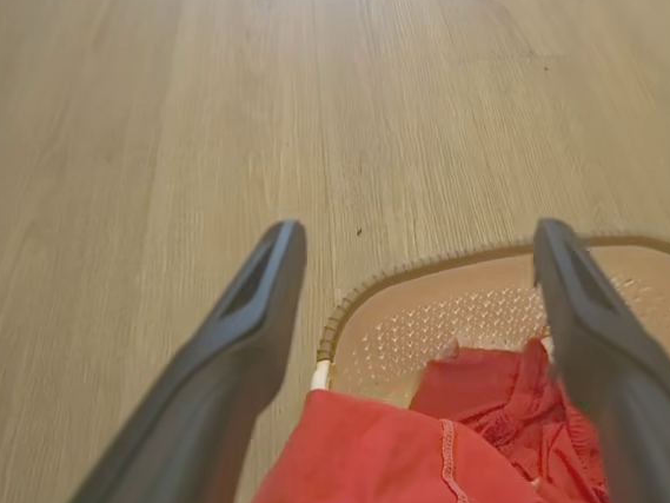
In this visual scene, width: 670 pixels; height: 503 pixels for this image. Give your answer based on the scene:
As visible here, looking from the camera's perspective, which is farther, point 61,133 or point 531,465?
point 61,133

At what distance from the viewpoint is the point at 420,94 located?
2.300 feet

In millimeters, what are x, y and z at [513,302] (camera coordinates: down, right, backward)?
(41, 143, -458)

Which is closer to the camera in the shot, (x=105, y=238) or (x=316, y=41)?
(x=105, y=238)

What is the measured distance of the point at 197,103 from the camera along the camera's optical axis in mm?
717

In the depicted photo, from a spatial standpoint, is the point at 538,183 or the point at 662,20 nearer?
the point at 538,183

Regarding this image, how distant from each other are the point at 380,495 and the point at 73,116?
23.42 inches

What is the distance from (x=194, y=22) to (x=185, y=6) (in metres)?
0.043

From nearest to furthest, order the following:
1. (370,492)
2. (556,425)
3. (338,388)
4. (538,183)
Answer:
(370,492)
(338,388)
(556,425)
(538,183)

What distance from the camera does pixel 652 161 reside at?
618 millimetres

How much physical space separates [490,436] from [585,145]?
365 millimetres

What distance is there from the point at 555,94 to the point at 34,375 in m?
0.628

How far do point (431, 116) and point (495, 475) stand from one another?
0.446 metres

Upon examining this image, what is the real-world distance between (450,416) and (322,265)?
193 mm

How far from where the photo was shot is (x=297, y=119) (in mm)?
692

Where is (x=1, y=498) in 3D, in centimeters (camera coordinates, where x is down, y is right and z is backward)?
(19.0, -25.7, -51.9)

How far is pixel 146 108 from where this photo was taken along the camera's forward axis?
0.719 meters

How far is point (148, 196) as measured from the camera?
2.142 ft

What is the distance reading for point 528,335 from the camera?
0.493 metres

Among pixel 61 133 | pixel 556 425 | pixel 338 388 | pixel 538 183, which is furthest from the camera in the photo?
pixel 61 133

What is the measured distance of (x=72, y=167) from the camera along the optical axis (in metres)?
0.682

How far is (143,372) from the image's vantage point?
0.557 m

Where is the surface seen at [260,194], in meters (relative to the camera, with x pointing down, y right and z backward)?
(-0.063, -0.079, -0.642)
